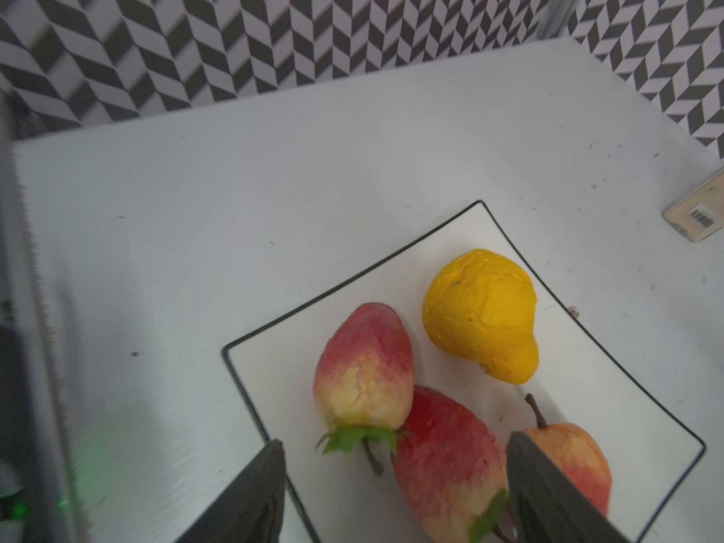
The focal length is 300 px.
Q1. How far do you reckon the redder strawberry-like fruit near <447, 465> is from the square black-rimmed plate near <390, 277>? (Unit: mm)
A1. ~127 mm

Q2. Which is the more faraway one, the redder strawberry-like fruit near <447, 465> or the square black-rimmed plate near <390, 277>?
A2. I'd go with the square black-rimmed plate.

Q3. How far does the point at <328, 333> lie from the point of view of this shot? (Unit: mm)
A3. It's 204 mm away.

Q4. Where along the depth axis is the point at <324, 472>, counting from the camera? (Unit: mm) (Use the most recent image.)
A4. The depth is 166 mm.

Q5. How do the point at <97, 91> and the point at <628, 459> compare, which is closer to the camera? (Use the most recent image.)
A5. That would be the point at <628, 459>.

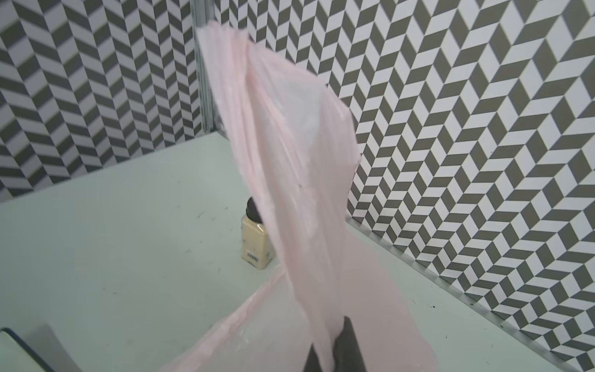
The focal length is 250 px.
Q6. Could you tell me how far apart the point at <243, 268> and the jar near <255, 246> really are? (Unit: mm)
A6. About 50 mm.

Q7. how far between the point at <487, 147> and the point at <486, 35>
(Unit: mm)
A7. That's roughly 126 mm.

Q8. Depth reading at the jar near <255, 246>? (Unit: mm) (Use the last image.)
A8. Depth: 347 mm.

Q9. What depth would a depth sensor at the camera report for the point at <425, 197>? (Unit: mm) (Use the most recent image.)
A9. Depth: 383 mm.

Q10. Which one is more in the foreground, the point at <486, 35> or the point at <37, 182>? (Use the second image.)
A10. The point at <486, 35>.

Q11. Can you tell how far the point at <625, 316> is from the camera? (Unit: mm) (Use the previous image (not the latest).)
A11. Approximately 240 mm.

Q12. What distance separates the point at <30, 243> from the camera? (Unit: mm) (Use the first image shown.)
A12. Somewhere near 213 mm.

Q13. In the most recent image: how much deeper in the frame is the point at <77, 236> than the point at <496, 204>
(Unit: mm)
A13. 49 mm behind.

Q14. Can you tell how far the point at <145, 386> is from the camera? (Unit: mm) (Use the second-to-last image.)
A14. Its depth is about 179 mm.

